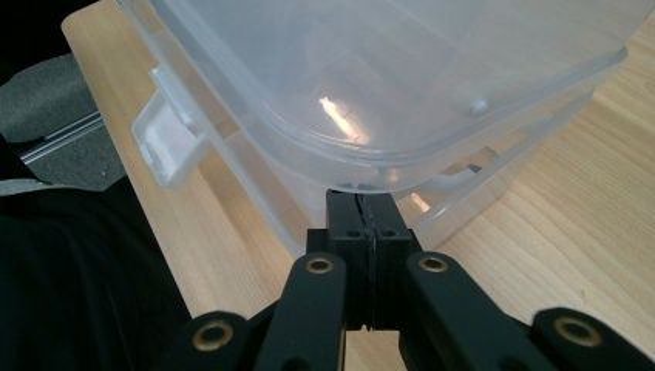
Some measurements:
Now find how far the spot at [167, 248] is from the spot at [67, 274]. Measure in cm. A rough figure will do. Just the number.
8
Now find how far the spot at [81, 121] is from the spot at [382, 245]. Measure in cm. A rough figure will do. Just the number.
154
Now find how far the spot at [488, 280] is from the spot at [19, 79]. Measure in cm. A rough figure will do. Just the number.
194
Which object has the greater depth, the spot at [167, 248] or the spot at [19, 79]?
spot at [19, 79]
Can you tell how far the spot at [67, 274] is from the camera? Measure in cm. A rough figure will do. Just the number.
26
